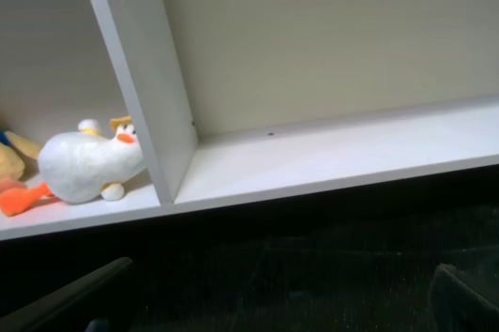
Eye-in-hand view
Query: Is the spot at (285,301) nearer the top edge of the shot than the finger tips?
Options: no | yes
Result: no
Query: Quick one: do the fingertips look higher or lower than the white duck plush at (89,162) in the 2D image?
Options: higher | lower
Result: lower
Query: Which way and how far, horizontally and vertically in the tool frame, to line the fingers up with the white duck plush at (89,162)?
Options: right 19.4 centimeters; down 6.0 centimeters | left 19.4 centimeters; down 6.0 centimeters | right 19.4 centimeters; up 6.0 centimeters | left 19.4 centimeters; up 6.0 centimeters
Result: left 19.4 centimeters; down 6.0 centimeters
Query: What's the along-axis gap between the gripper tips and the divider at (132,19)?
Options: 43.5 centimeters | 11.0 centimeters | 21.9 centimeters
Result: 21.9 centimeters
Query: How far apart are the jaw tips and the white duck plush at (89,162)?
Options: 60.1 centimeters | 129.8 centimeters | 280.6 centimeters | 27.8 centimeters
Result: 27.8 centimeters
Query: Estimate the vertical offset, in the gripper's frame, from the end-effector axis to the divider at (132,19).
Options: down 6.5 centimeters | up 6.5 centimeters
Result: up 6.5 centimeters
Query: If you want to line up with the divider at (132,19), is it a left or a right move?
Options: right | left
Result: left
